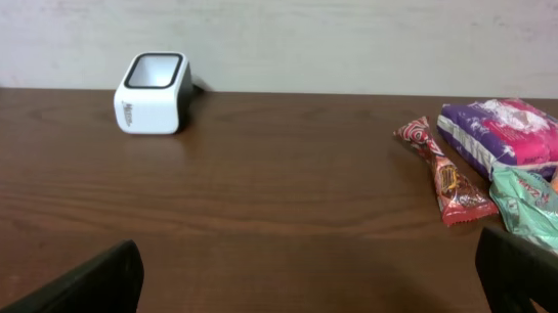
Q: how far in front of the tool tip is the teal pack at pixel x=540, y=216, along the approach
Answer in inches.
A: 6.7 in
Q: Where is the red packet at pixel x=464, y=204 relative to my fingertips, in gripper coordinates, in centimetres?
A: right 16.4 cm; down 12.4 cm; forward 20.8 cm
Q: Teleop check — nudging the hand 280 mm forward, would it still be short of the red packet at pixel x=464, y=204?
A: no
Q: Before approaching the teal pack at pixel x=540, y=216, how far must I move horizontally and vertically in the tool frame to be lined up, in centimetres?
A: right 21.3 cm; down 11.2 cm
